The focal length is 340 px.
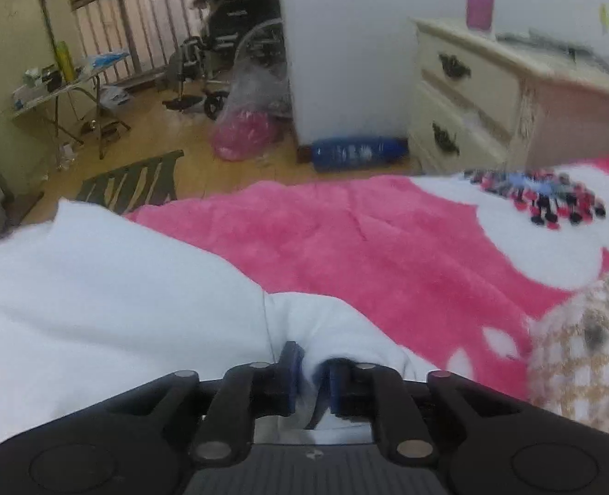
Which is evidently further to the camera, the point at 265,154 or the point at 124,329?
the point at 265,154

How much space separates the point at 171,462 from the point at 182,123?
188.4cm

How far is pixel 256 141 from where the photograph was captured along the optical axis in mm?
1251

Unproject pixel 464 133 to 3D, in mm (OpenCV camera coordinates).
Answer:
(320, -236, 619)

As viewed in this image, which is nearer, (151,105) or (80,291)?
(80,291)

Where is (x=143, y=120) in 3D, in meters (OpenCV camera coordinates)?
(-0.968, -0.775, 1.827)

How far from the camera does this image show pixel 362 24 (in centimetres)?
86.5

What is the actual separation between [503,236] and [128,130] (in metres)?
2.060

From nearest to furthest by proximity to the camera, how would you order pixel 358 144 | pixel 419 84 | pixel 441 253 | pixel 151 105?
pixel 441 253
pixel 419 84
pixel 358 144
pixel 151 105

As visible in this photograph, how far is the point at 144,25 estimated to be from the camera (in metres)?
2.051

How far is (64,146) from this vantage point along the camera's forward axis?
1.597 meters

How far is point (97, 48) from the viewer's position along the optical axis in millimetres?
2084

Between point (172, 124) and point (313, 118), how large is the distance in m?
0.977

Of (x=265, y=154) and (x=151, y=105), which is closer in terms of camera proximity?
(x=265, y=154)

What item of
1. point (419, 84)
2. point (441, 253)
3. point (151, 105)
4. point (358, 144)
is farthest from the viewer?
point (151, 105)

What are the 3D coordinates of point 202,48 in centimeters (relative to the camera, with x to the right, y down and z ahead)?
(-47.3, -92.6, 135.7)

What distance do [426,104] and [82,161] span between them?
172.3 cm

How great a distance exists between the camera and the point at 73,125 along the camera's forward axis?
1.752m

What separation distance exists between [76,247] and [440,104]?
763 mm

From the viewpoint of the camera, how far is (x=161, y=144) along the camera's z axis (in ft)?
5.016

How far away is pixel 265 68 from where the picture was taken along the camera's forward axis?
3.997 feet

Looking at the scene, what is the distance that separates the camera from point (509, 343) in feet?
0.464

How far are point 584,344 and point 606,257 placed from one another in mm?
112
